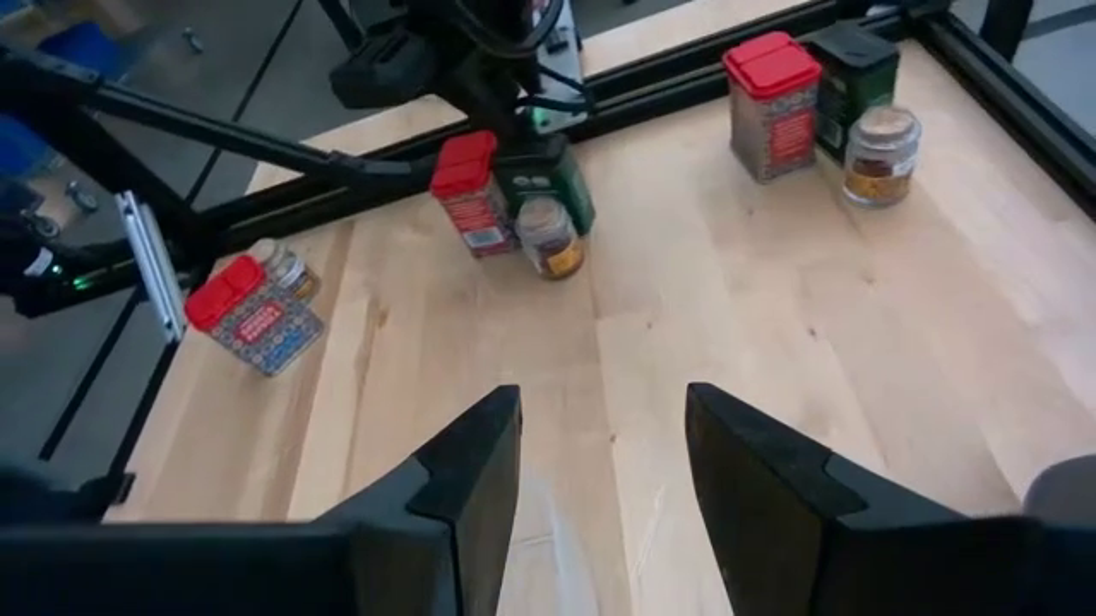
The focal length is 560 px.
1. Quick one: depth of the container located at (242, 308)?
approximately 42.9 cm
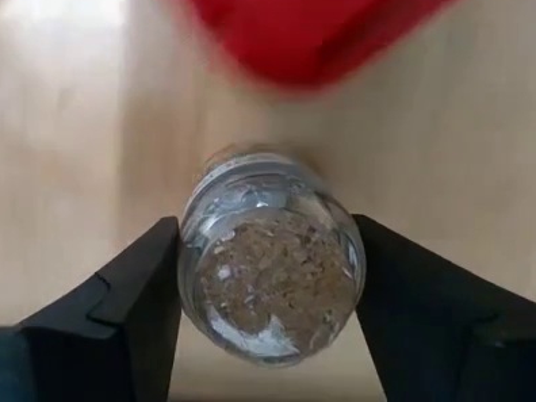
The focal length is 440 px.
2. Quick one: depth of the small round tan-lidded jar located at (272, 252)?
approximately 8.0 cm
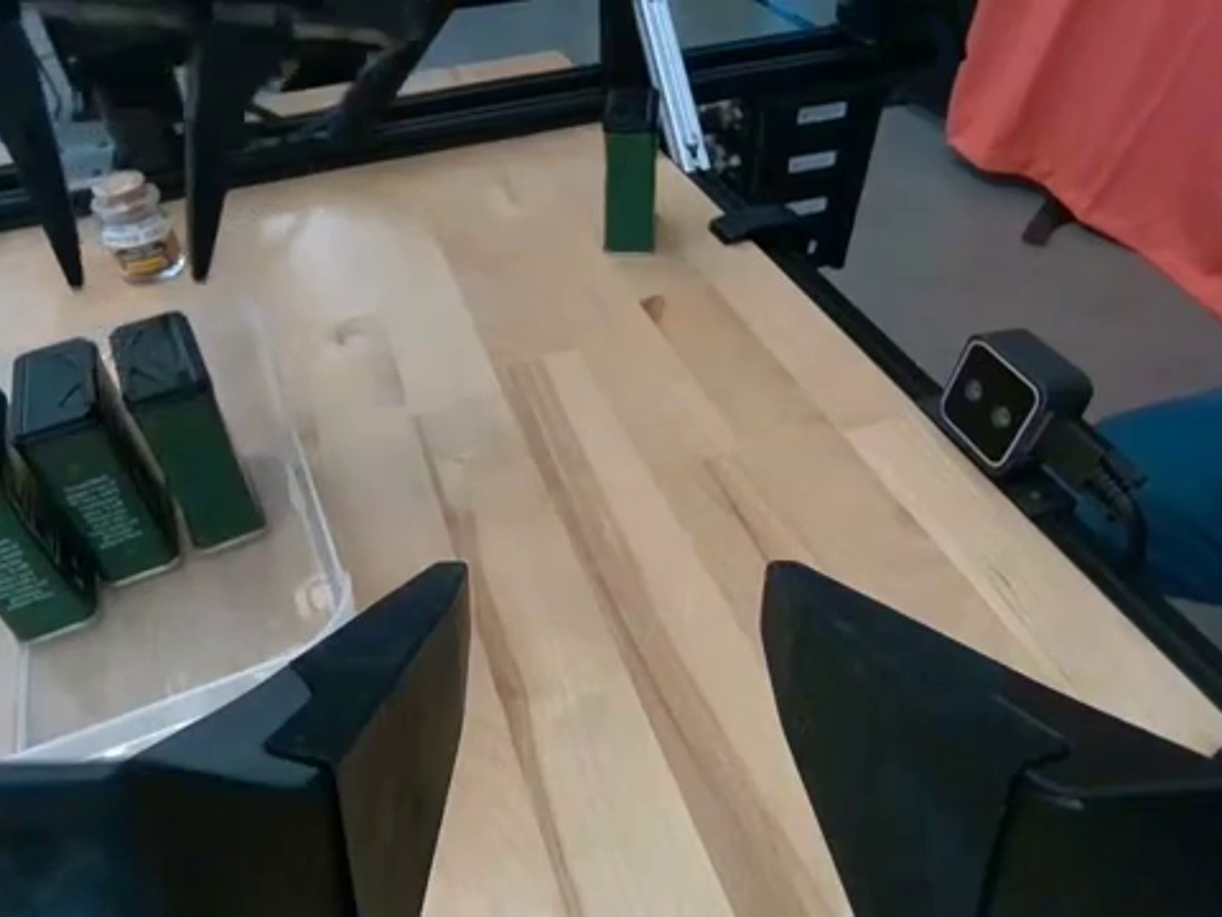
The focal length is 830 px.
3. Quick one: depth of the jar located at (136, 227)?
approximately 49.9 cm
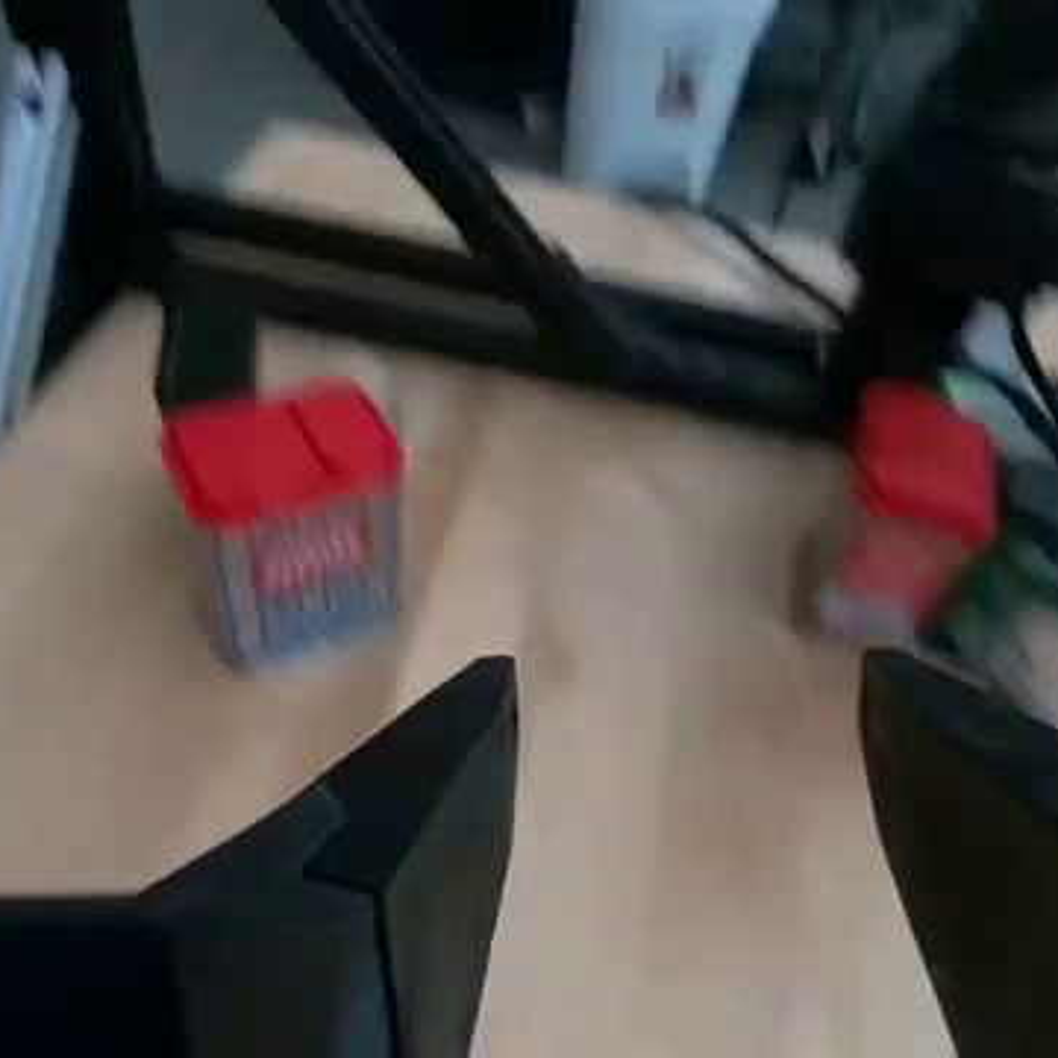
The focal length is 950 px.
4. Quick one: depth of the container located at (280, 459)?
approximately 28.2 cm
